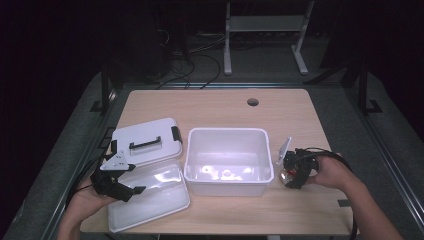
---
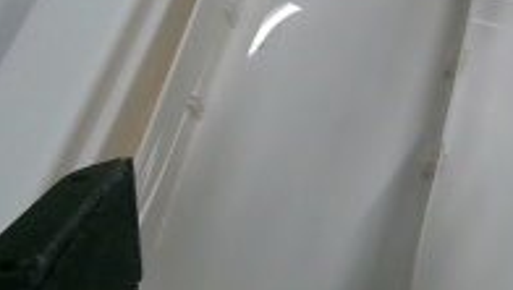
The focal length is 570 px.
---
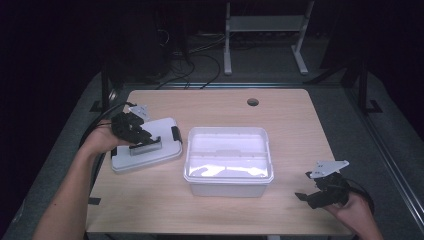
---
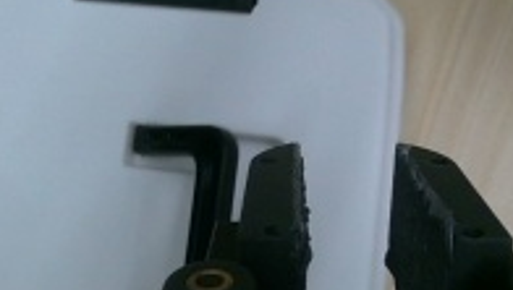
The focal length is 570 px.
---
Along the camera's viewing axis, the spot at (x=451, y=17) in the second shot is 20.6 centimeters out.
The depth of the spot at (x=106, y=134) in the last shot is 21.0 centimeters.
